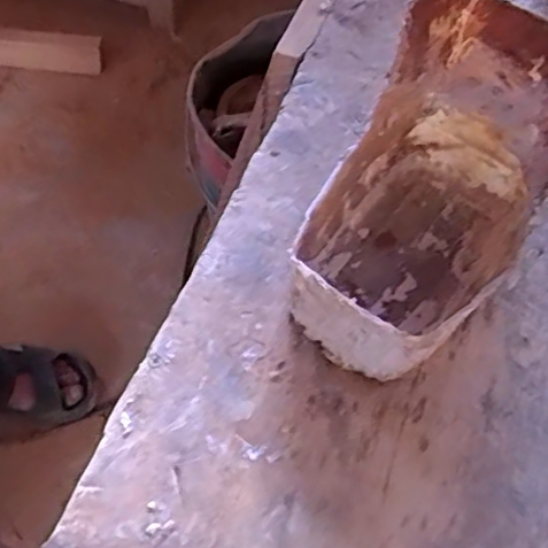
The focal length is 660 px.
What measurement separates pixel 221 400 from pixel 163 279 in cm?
80.1

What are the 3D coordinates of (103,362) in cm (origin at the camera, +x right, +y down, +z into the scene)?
(-28.4, 14.6, 112.2)

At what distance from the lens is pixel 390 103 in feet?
1.191

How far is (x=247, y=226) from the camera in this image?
421 mm

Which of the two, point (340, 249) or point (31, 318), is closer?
point (340, 249)

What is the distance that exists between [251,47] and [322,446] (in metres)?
0.743

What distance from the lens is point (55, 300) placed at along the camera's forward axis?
1.158m

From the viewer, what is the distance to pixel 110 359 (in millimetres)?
1126

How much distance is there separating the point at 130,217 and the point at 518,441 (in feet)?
3.058

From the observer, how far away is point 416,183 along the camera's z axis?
1.454 ft

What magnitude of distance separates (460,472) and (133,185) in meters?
0.967

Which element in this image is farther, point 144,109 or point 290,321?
point 144,109

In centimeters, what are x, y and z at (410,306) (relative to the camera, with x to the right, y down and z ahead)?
(8.2, 1.9, 39.9)

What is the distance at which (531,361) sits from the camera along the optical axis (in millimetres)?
391

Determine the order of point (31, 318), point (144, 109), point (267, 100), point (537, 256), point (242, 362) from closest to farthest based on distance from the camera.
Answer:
1. point (242, 362)
2. point (537, 256)
3. point (267, 100)
4. point (31, 318)
5. point (144, 109)

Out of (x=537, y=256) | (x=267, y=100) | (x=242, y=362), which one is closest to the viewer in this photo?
(x=242, y=362)

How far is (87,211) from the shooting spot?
1.199m

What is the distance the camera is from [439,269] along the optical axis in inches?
16.25

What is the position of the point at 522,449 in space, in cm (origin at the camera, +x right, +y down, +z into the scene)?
(13.5, 9.5, 36.8)

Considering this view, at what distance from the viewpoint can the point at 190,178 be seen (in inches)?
47.76

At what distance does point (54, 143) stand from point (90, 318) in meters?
0.369

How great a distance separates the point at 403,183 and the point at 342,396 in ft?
0.509

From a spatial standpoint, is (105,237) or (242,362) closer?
(242,362)
